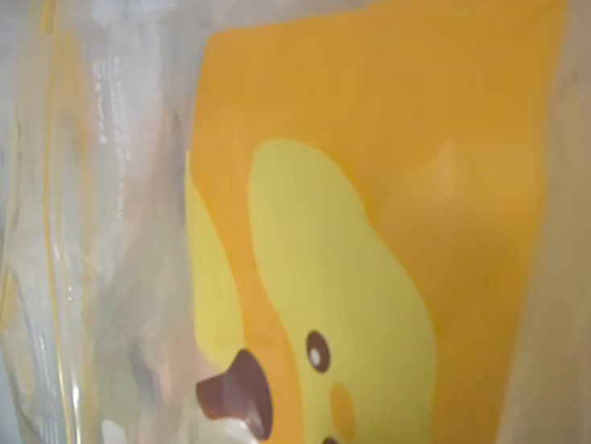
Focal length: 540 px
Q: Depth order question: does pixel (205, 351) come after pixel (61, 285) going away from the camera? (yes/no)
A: No
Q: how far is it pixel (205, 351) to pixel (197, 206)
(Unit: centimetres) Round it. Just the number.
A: 4
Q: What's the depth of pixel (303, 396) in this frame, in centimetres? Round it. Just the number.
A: 14
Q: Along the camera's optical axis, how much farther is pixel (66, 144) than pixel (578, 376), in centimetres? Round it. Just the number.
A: 13
